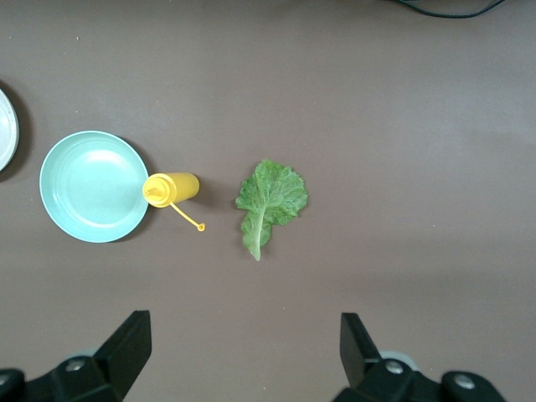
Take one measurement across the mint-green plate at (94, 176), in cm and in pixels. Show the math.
True size: about 19.9 cm
Opposite edges: (93, 131), (93, 242)
Size in pixels = 242 - 131 = 111 px
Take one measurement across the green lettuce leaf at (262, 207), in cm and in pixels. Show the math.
True size: about 13.8 cm
Opposite edges: (242, 231), (293, 172)
Size in pixels = sqrt((293 - 242)^2 + (231 - 172)^2) = 78 px
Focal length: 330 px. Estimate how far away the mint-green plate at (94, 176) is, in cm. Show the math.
Distance = focal length * true size / size in pixels = 330 * 19.9 / 111 = 59.2 cm
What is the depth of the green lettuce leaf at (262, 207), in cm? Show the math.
Distance = focal length * true size / size in pixels = 330 * 13.8 / 78 = 58.4 cm
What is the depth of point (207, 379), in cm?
63.2
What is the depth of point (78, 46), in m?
0.567
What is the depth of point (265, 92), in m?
0.568
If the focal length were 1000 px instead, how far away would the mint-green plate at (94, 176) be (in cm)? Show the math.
Distance = focal length * true size / size in pixels = 1000 * 19.9 / 111 = 179.3 cm
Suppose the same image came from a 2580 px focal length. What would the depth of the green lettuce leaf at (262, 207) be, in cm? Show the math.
Distance = focal length * true size / size in pixels = 2580 * 13.8 / 78 = 456.5 cm
